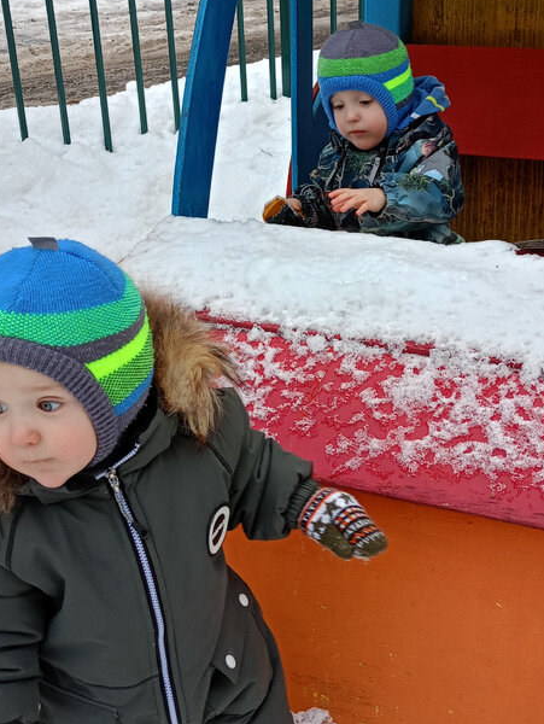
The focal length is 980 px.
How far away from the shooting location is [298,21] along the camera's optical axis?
2780 millimetres

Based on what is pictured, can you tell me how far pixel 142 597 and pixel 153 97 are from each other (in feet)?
13.7

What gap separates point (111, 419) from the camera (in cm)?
125

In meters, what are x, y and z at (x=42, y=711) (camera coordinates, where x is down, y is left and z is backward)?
(0.49, 0.32, -1.42)

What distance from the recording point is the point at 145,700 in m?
1.38

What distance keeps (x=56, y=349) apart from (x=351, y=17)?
8171mm

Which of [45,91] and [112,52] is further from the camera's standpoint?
[112,52]

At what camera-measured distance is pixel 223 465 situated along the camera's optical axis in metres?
1.41

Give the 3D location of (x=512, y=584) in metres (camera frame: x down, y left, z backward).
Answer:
(0.35, -0.38, -1.53)

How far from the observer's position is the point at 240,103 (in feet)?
16.6

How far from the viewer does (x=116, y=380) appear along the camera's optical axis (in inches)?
48.9

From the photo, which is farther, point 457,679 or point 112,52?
point 112,52

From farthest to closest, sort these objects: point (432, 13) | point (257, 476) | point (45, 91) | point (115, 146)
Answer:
point (45, 91) > point (115, 146) > point (432, 13) > point (257, 476)

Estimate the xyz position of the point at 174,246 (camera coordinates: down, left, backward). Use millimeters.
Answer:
(-238, 200, -2006)

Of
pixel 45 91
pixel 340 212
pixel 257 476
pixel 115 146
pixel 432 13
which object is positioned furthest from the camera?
pixel 45 91

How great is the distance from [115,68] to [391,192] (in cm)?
462

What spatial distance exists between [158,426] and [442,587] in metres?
0.58

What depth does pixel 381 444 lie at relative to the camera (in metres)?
1.58

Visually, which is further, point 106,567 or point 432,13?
point 432,13

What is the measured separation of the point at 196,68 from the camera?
2.20 metres

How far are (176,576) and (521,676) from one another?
2.01 feet

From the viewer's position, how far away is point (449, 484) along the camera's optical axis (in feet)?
4.88

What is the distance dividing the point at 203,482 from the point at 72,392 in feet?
0.86
